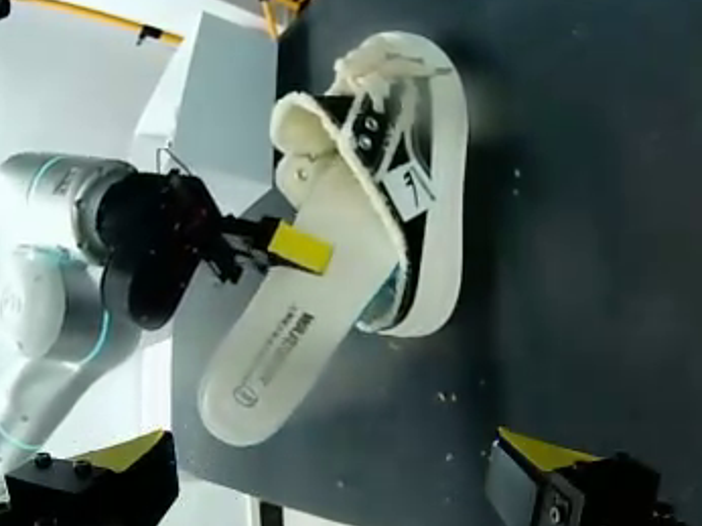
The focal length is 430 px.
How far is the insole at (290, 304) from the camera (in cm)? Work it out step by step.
True span ≈ 6.3 cm
Opposite edges: (260, 288), (346, 334)
Apparent span = √((346 − 260)² + (334 − 288)²) = 98 px
Distance = focal length × true span / apparent span = 430 × 6.3 / 98 = 27.6 cm
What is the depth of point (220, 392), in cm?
25.1
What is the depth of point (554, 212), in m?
0.239
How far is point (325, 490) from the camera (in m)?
0.371
